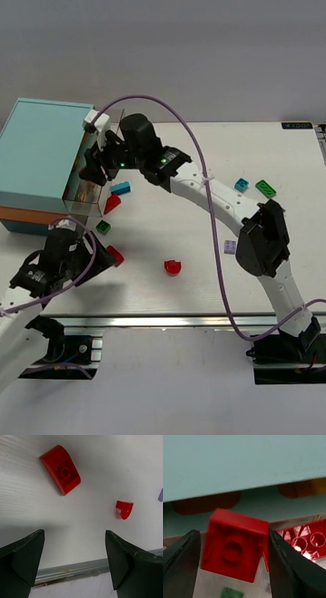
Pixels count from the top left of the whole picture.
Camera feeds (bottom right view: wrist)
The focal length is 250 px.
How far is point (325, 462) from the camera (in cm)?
17.8
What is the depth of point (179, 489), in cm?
17.8
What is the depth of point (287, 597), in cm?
8.5
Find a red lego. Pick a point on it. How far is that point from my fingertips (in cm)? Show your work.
Where the fingertips would meet: pixel (233, 536), depth ≈ 14.9 cm
Red lego: pixel (232, 551), depth ≈ 14.2 cm
Ahead = object depth - fingertip depth = 14.2 - 14.9 = -0.7 cm
Right of the fingertips ≈ 0.0 cm
Down from the fingertips ≈ 0.8 cm
Straight-line distance = sqrt(ahead^2 + right^2 + down^2) = sqrt((-0.7)^2 + 0.0^2 + 0.8^2) = 1.1 cm
